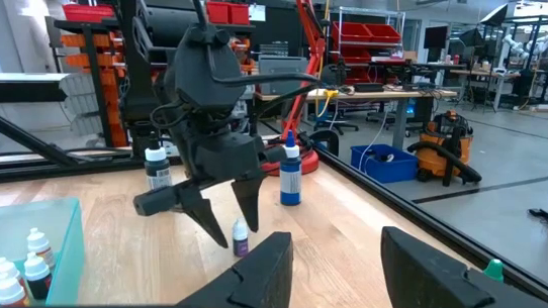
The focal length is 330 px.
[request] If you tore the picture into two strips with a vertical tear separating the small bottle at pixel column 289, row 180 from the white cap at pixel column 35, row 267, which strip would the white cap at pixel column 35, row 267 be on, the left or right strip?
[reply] left
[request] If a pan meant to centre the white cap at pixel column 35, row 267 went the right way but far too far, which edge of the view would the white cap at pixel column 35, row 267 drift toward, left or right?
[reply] right
